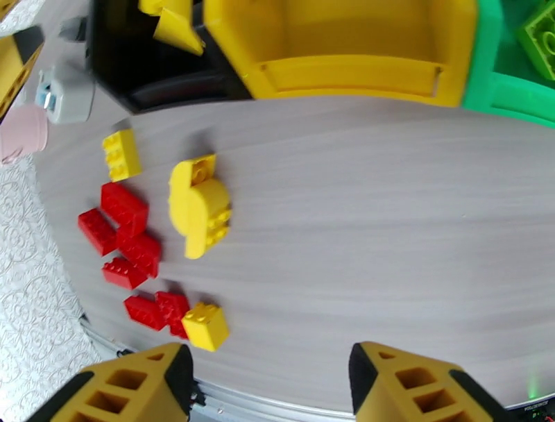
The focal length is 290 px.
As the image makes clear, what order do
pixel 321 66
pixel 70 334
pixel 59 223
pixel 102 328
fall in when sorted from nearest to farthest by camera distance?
pixel 321 66 → pixel 59 223 → pixel 102 328 → pixel 70 334

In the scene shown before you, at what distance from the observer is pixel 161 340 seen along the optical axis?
15.03 inches

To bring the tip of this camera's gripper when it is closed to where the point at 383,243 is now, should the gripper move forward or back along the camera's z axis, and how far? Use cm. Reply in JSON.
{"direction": "forward", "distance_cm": 10.8}

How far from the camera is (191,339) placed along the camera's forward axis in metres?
0.29

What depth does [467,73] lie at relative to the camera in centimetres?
10.0

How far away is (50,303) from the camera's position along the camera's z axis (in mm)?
502

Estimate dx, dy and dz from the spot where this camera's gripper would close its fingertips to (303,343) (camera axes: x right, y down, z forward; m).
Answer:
(0.024, 0.075, 0.172)

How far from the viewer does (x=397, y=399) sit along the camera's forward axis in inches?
2.15

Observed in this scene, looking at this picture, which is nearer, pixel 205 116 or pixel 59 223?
pixel 205 116

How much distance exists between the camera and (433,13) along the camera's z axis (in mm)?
119

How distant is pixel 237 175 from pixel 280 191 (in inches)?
1.49

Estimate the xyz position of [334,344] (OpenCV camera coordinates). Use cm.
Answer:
(5.3, 12.0, 24.7)

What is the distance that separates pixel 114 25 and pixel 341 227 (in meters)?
0.24

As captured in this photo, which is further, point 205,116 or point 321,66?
point 205,116

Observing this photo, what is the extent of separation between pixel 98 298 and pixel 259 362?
0.33m

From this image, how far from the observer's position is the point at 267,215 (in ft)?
0.75

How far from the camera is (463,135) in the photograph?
150 mm

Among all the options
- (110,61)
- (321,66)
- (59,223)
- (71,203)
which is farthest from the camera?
(59,223)

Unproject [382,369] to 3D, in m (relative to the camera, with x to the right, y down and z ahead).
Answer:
(0.030, 0.043, 0.068)

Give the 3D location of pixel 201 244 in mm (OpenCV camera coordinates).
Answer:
(-59, 24, 227)

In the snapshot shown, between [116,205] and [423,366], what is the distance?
12.04 inches

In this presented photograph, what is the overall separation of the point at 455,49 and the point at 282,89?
0.322ft

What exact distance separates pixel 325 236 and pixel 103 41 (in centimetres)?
23.0

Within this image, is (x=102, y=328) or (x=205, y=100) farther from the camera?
(x=102, y=328)

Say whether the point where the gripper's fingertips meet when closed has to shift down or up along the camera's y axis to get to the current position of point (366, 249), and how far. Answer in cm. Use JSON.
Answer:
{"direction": "up", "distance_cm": 2.4}

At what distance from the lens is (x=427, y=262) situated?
188 millimetres

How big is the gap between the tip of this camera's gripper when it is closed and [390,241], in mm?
135
